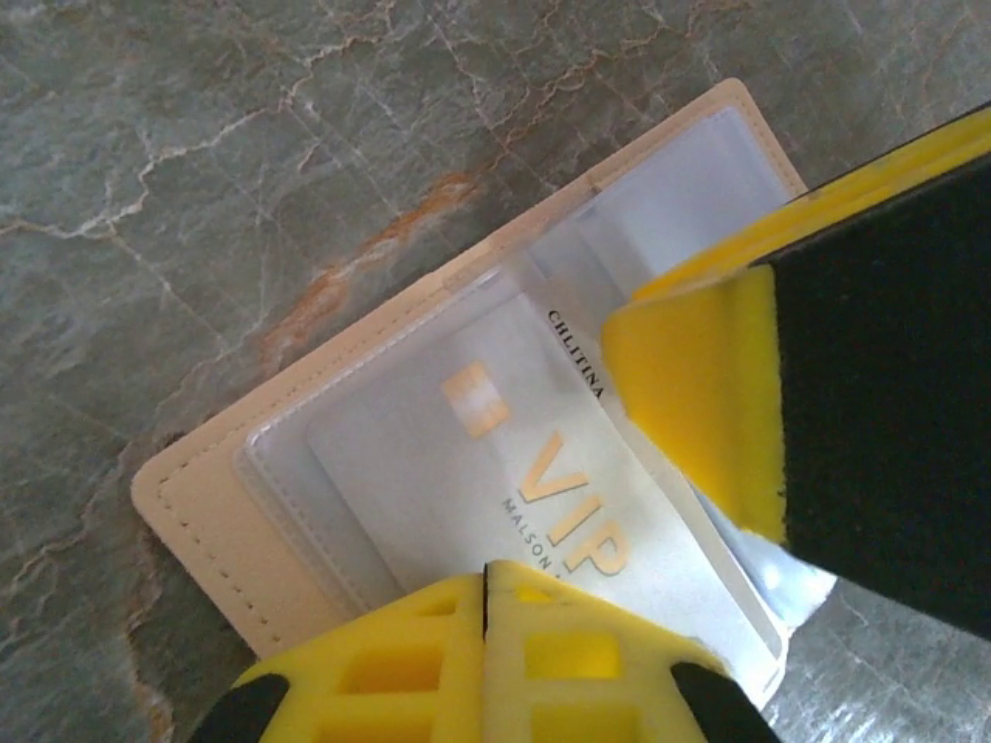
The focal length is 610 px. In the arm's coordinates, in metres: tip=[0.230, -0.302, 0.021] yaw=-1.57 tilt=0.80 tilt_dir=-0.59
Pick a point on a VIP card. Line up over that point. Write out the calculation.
VIP card: pixel (511, 466)
Spot straight below the gripper: (463, 588)
Error right in the picture ≈ 0.006 m
Error up in the picture ≈ 0.020 m
Picture right, in the arm's axes = (cos(yaw), sin(yaw)) = (cos(-1.57), sin(-1.57)) = (0.001, -1.000)
Picture up, in the arm's axes = (-sin(yaw), cos(yaw)) = (1.000, 0.001)
Move = error right * picture right + error up * picture up = 0.006 * (0.001, -1.000) + 0.020 * (1.000, 0.001) = (0.020, -0.006) m
Target = tip + move = (0.230, -0.302) + (0.020, -0.006) = (0.250, -0.308) m
Distance to move = sqrt(0.020^2 + (-0.006)^2) = 0.021 m
Lined up before moving (within 0.02 m)? 0.021 >= 0.02, so no
